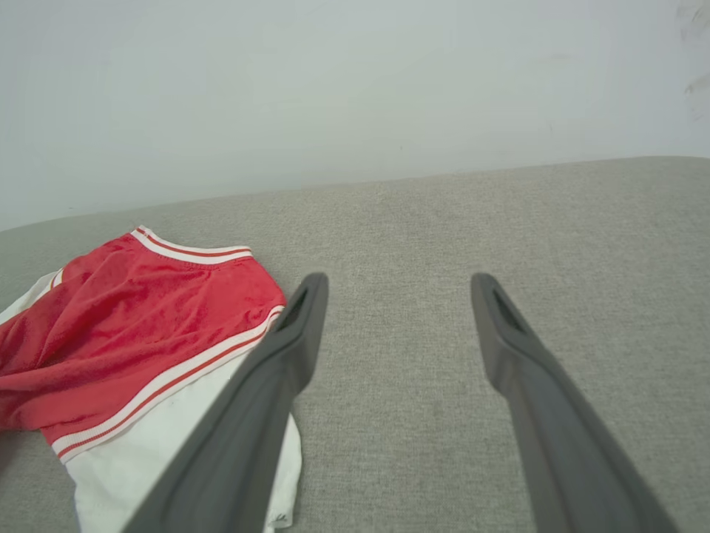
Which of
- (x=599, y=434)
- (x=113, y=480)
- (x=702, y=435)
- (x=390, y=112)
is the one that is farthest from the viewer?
(x=390, y=112)

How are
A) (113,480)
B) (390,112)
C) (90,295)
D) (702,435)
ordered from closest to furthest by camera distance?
(702,435) → (113,480) → (90,295) → (390,112)

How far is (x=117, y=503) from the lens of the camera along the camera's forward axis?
0.691 feet

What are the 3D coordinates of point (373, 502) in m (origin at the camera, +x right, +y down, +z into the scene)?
(0.009, 0.118, 0.180)

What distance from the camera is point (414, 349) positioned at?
0.769ft

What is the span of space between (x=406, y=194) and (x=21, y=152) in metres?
0.734

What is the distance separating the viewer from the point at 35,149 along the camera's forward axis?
2.231 feet

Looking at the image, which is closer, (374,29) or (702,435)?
(702,435)

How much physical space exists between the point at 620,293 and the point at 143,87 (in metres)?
0.681

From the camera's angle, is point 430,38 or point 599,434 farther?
point 430,38

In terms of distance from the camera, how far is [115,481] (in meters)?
0.219

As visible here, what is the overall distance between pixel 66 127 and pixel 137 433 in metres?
0.636

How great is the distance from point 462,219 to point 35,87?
0.715 m

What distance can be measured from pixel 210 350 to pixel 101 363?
0.075 metres

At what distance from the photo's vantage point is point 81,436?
0.791ft

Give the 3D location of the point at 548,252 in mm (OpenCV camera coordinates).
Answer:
(155, -11, 274)

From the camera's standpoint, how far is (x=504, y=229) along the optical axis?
30.7cm

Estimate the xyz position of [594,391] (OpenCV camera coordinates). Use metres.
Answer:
(0.136, 0.071, 0.190)

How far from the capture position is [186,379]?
252mm

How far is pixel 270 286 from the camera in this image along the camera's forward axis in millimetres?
288

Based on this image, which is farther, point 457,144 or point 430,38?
point 457,144

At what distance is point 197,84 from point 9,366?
0.449m

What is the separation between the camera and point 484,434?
0.189 m
